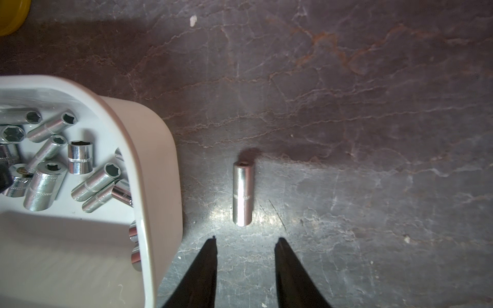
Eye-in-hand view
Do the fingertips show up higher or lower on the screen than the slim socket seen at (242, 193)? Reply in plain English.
The fingertips are lower in the photo.

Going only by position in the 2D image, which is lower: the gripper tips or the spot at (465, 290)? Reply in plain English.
In the 2D image, the spot at (465, 290) appears lower than the gripper tips.

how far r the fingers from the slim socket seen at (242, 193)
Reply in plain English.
That's about 47 mm.

